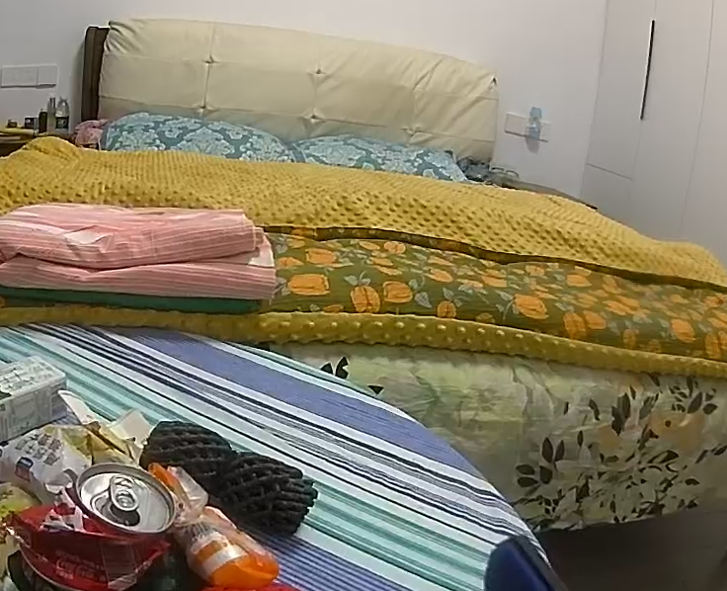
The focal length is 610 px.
Query: Tell me: the surface at (368, 93) or the surface at (716, 498), which is nearer the camera? Answer in a sentence.
Result: The surface at (716, 498) is nearer.
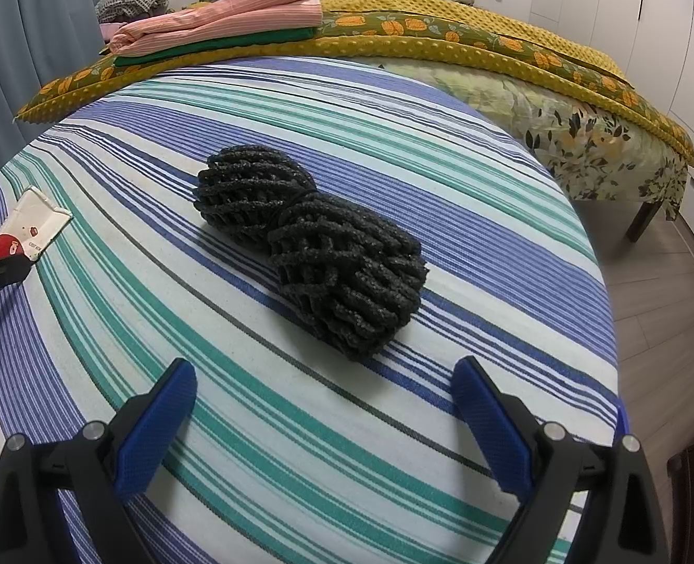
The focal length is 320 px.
Query: Tell me: the surface at (296, 325) or the surface at (504, 264), which is nearer the camera? Answer in a sentence.
Result: The surface at (296, 325) is nearer.
